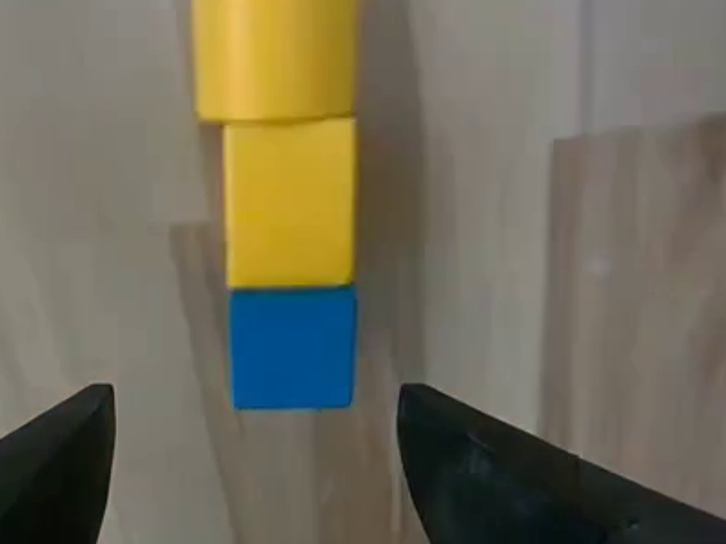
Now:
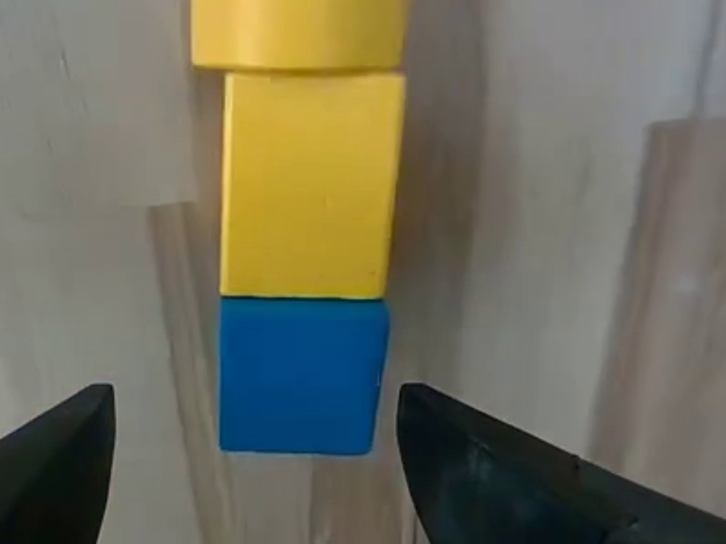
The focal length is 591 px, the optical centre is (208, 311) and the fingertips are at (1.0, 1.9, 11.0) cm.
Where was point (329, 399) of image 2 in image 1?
[316, 363]
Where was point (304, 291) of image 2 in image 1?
[290, 281]
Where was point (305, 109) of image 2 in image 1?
[284, 148]
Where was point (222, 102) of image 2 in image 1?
[222, 147]
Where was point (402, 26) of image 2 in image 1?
[353, 81]
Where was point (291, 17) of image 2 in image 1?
[270, 81]
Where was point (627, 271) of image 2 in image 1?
[549, 257]
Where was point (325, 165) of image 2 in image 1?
[302, 188]
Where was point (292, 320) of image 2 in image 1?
[283, 304]
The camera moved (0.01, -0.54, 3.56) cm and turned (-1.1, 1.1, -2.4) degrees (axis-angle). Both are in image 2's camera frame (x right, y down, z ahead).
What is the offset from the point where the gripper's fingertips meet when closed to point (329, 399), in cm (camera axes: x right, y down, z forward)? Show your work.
In image 1: (316, 363)
Lens distortion: small
With the camera's turn undone = (316, 363) rotated by (1.1, -1.1, 2.4) degrees = (302, 356)
Disparity in y = 356 − 399 = -43 px
Pixels from centre = 356 − 311 = 45 px
Depth = (focal length × move down − pixels from centre × move ahead) ÷ disparity = (591 × (-0.54) − 45 × 3.56) ÷ (-43) = (-319.14 − 160.2) ÷ (-43) = -479.34 ÷ (-43) = 11.1 cm
Right of the camera = (x − centre x) × depth ÷ focal length = (329 − 208) × 11.1 ÷ 591 = 2.3 cm
Down from the camera = (y − centre y) × depth ÷ focal length = (399 − 311) × 11.1 ÷ 591 = 1.7 cm
From the fingertips = (right, down, depth) − fingertips = (2.3, 1.7, 11.1) − (1.0, 1.9, 11.0) = (1.3, -0.2, 0.1) cm
Would closing now pinch that exact spot? yes
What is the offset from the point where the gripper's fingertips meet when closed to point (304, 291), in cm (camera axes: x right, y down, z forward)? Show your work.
In image 1: (290, 281)
Lens distortion: small
With the camera's turn undone = (290, 281) rotated by (1.1, -1.1, 2.4) degrees = (280, 273)
Disparity in x = 280 − 304 = -24 px
Pixels from centre = 280 − 208 = 72 px
Depth = (focal length × move right − pixels from centre × move ahead) ÷ disparity = (591 × 0.01 − 72 × 3.56) ÷ (-24) = (5.91 − 256.32) ÷ (-24) = -250.41 ÷ (-24) = 10.4 cm
Right of the camera = (x − centre x) × depth ÷ focal length = (304 − 208) × 10.4 ÷ 591 = 1.7 cm
Down from the camera = (y − centre y) × depth ÷ focal length = (291 − 311) × 10.4 ÷ 591 = -0.4 cm
From the fingertips = (right, down, depth) − fingertips = (1.7, -0.4, 10.4) − (1.0, 1.9, 11.0) = (0.7, -2.3, -0.6) cm
Would closing now pinch that exact spot? no
